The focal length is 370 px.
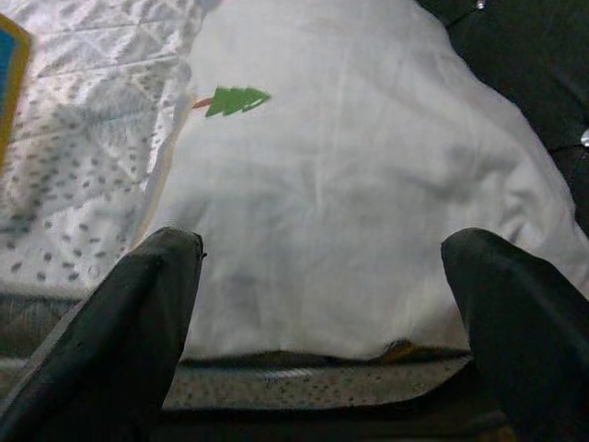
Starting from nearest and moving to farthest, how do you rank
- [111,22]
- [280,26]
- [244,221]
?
[244,221], [280,26], [111,22]

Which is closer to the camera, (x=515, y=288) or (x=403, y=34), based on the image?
(x=515, y=288)

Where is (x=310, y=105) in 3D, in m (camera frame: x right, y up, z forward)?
(0.010, 0.080, 0.270)

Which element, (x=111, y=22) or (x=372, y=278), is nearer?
(x=372, y=278)

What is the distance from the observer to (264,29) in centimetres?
34.5

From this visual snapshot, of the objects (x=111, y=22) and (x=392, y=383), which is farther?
(x=111, y=22)

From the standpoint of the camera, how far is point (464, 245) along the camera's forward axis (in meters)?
0.10

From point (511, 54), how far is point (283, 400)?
45.7 cm

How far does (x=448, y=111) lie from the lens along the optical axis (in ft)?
0.92

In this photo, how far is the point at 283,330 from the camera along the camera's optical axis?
28.8cm

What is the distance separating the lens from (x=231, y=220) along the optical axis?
0.26 metres

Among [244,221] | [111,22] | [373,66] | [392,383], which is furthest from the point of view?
[111,22]

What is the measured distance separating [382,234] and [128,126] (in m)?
0.33

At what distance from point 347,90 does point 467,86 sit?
11.8cm

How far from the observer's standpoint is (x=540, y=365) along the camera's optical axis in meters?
0.07

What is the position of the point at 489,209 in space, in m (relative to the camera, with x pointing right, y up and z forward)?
(0.134, 0.005, 0.261)

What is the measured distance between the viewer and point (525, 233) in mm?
261

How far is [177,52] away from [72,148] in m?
0.25

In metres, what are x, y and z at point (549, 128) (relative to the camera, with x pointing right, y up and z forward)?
(0.234, 0.082, 0.345)

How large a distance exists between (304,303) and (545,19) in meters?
0.37

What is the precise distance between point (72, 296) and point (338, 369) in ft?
0.77

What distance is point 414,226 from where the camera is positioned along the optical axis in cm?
25.6

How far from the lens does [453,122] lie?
0.28 meters
